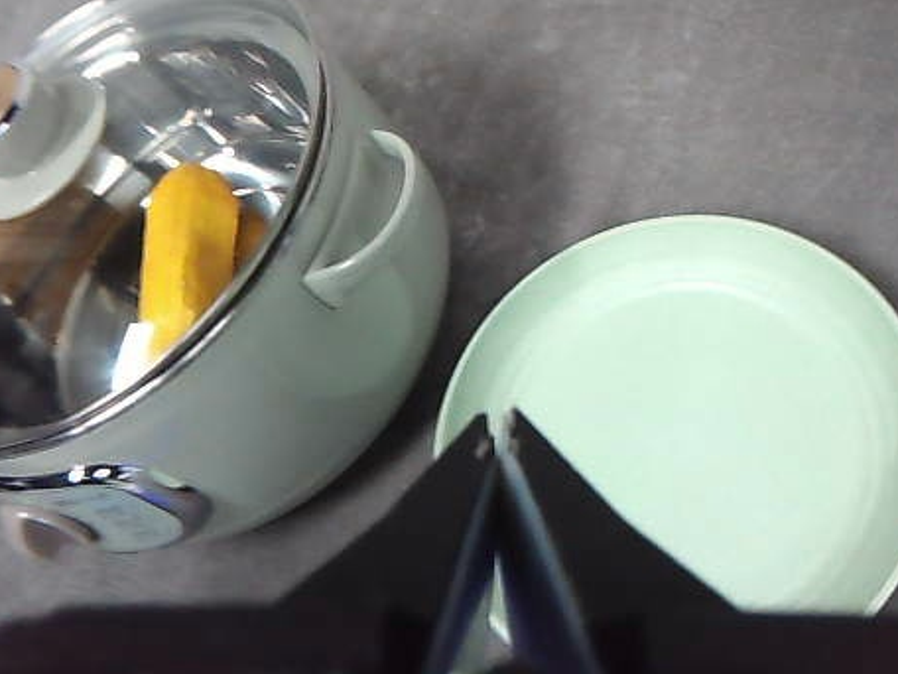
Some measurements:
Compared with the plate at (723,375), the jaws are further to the left in the image.
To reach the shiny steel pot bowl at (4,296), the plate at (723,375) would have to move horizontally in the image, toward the left.
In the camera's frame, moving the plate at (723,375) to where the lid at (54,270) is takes 32 cm to the left, 4 cm up and 8 cm forward.
